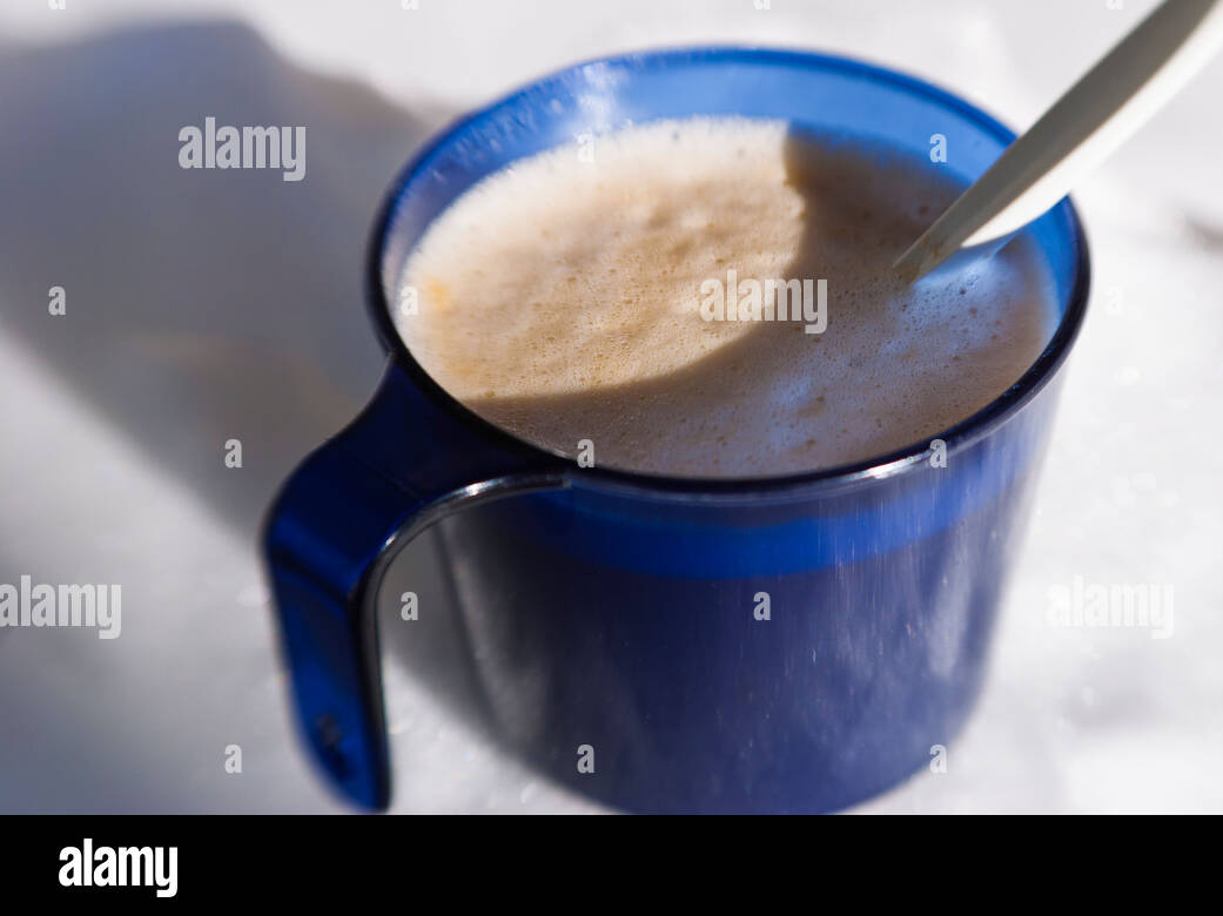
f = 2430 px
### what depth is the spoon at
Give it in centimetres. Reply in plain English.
31.1 cm from the camera.

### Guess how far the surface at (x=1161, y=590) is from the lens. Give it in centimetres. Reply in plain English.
That's 40.7 cm.

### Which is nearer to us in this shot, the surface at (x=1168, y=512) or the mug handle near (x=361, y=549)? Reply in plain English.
Going with the mug handle near (x=361, y=549).

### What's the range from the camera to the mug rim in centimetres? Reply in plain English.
Roughly 30.3 cm.

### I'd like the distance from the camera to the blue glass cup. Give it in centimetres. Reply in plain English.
Roughly 31.4 cm.

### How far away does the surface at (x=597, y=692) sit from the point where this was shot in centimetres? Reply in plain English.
Looks like 34.0 cm.

